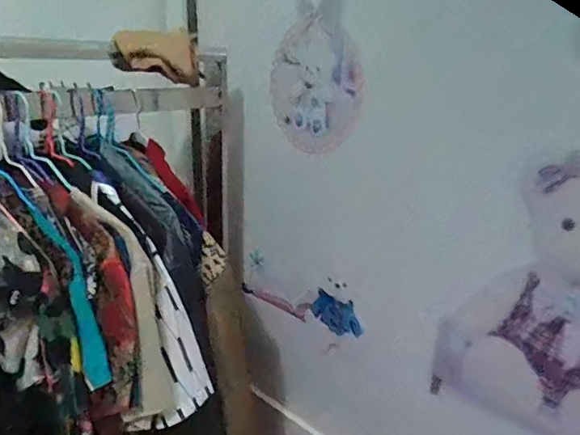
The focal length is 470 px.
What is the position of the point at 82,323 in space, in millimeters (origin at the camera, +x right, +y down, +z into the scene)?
(-281, 143, 635)

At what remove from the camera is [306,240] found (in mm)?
1140

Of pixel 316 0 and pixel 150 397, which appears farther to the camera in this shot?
pixel 316 0

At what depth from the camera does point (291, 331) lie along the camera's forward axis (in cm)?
119.9

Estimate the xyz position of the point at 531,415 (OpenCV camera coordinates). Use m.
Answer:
(0.409, 0.335, 0.792)

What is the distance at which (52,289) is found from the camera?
0.617 metres

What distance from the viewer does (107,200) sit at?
2.353ft

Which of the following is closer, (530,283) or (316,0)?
(530,283)

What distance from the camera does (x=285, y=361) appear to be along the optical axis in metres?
1.224

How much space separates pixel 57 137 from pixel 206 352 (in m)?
0.442

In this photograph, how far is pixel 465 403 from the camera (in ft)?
2.887

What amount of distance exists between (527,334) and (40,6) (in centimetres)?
142.1

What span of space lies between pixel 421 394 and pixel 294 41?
822 millimetres

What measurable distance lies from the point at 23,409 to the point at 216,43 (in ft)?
3.313

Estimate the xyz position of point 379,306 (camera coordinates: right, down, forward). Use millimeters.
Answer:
(189, 187, 988)

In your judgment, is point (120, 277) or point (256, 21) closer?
point (120, 277)

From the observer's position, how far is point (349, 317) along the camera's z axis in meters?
1.062

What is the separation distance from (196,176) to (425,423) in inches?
33.23

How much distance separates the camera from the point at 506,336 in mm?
784

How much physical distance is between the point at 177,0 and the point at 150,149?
24.47 inches

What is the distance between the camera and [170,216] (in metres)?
0.765

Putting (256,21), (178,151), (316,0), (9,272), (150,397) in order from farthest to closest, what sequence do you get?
(178,151) > (256,21) > (316,0) > (150,397) > (9,272)

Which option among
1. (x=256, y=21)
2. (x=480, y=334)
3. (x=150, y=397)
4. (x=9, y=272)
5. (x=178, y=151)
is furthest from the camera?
(x=178, y=151)
